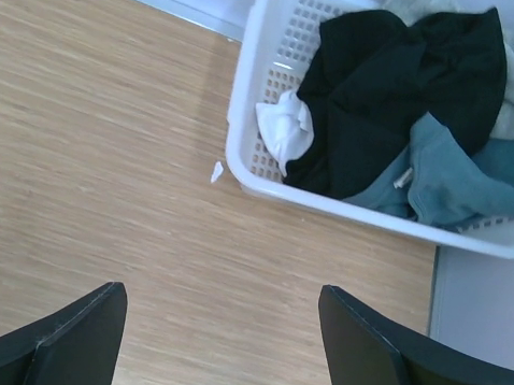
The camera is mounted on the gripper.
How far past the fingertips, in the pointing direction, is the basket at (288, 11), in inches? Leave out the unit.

17.2

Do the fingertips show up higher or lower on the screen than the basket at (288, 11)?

Lower.

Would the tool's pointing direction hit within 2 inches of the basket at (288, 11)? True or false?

False.

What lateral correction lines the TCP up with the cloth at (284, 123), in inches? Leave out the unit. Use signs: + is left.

-2.7

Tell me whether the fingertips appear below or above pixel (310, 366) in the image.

Above.

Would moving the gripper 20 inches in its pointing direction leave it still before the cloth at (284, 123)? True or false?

False.

